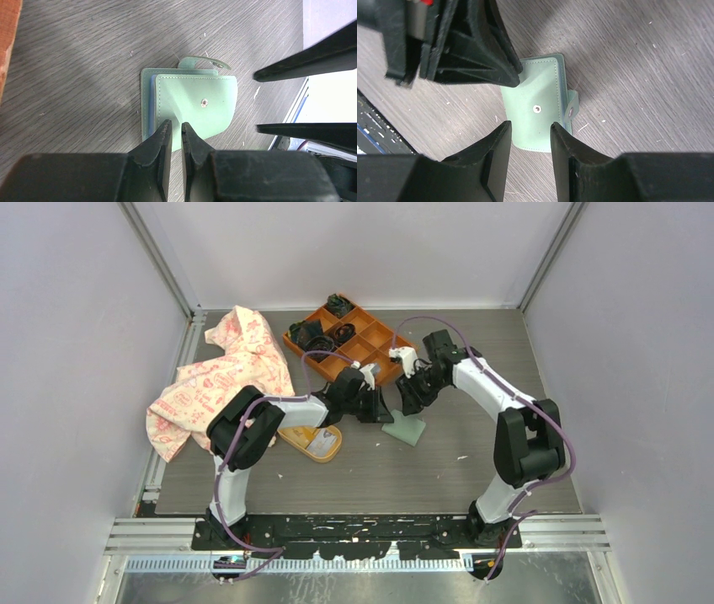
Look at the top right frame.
The separation between the fingertips and the holder at (542, 84) measures 6 cm.
